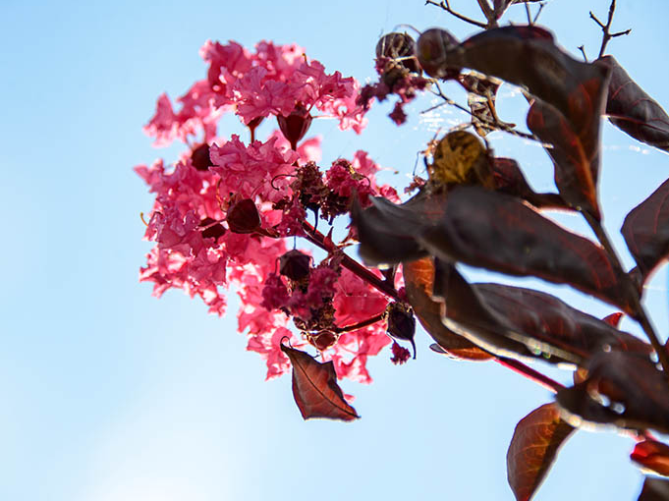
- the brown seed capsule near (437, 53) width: 0.01 metres
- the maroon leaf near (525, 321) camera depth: 0.18 metres
